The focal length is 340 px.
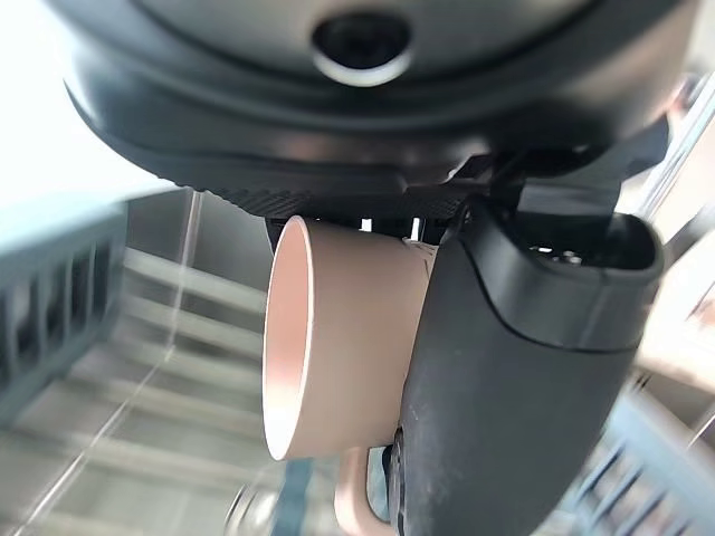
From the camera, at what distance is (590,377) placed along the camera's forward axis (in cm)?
6.0

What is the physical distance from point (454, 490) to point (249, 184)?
7.9cm

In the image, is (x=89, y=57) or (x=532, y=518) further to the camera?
(x=532, y=518)

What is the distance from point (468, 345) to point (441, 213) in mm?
38

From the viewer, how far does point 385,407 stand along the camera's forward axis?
0.299 ft

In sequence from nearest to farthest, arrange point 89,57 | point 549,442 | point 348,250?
point 89,57 → point 549,442 → point 348,250

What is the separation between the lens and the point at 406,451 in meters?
0.087

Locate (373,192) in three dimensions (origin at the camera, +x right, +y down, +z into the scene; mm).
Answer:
(0, -17, 66)

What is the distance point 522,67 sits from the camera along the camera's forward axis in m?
0.043

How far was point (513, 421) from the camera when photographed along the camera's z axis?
0.067m

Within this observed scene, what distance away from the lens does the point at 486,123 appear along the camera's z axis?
0.159 feet

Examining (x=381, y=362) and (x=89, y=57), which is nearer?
(x=89, y=57)

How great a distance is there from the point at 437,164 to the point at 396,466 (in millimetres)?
80

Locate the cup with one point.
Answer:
[335, 359]

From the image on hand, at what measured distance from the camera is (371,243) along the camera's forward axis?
102 mm

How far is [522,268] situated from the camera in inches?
2.14

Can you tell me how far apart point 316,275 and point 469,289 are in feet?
0.146

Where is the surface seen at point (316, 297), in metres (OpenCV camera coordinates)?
(-0.015, 0.004, 0.090)
